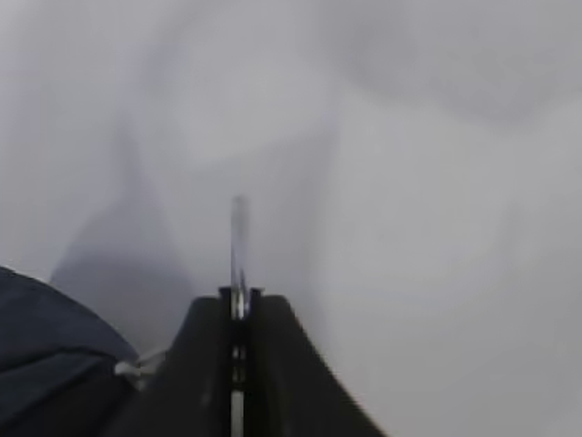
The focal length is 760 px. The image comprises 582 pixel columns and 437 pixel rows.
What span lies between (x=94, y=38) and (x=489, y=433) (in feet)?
0.541

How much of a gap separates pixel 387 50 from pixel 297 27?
1.09 inches

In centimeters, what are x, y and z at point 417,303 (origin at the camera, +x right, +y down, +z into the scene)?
(3.2, 2.2, 20.0)

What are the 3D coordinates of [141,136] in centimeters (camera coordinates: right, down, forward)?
(-4.6, -2.5, 23.2)

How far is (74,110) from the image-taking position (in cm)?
24.3

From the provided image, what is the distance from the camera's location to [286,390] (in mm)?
89

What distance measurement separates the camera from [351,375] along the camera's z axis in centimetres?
20.4

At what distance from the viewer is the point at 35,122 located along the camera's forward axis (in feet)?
0.813

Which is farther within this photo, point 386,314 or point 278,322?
point 386,314

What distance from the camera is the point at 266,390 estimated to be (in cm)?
9.0

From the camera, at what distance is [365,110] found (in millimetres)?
209

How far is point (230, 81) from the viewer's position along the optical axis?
223mm

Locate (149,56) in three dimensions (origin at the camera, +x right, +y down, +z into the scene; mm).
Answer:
(-44, -50, 234)

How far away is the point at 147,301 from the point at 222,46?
3.13 inches

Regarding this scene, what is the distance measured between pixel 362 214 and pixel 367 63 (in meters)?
0.042

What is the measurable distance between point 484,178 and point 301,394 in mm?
123

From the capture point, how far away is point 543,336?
19.2 cm

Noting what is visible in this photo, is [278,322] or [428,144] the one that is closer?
[278,322]

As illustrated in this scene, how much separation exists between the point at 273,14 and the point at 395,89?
44 mm

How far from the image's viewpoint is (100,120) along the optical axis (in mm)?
238

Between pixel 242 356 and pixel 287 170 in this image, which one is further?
pixel 287 170
